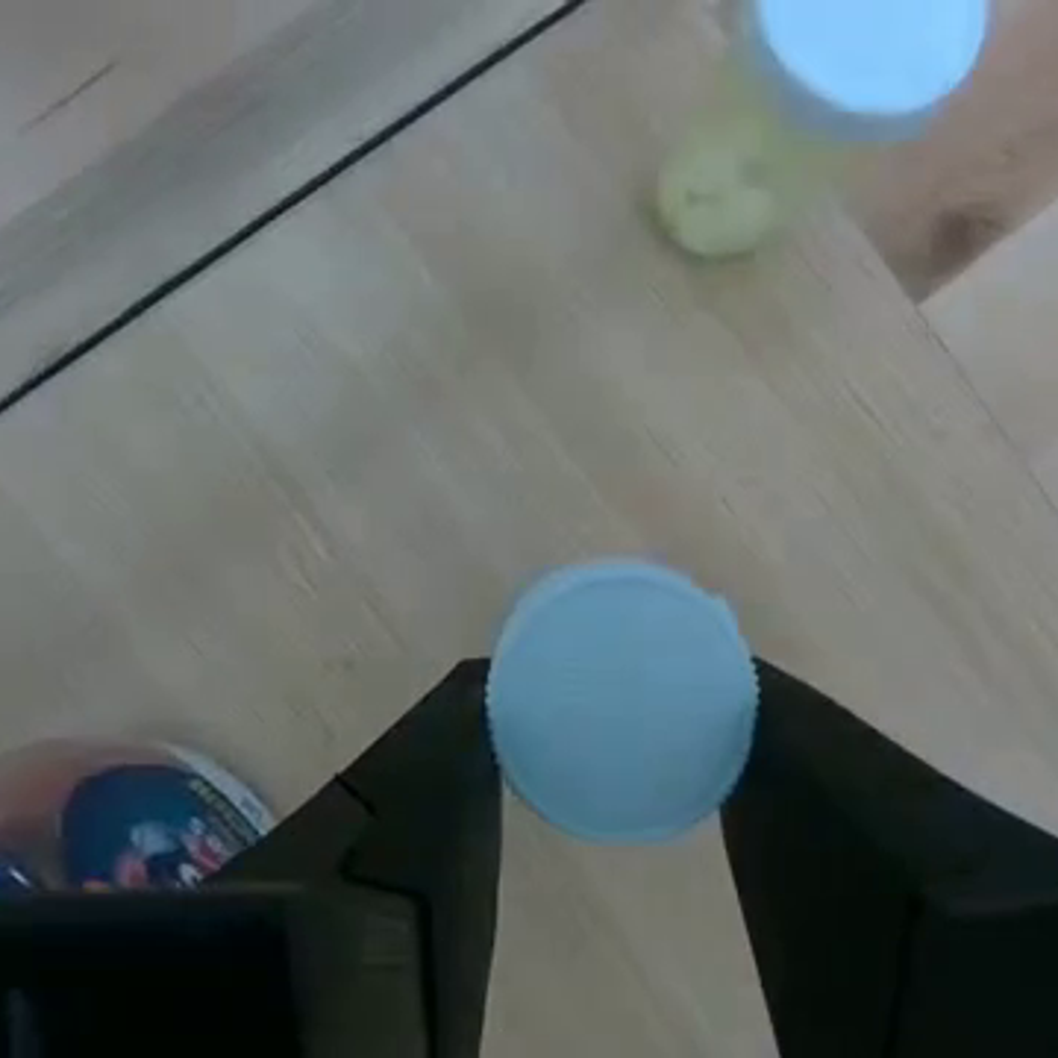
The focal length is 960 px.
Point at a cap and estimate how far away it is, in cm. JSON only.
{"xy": [624, 674], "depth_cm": 8.8}
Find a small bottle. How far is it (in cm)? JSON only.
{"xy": [844, 69], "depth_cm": 10.3}
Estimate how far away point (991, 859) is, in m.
0.06
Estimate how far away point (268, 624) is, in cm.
16.3
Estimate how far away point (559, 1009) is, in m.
0.17
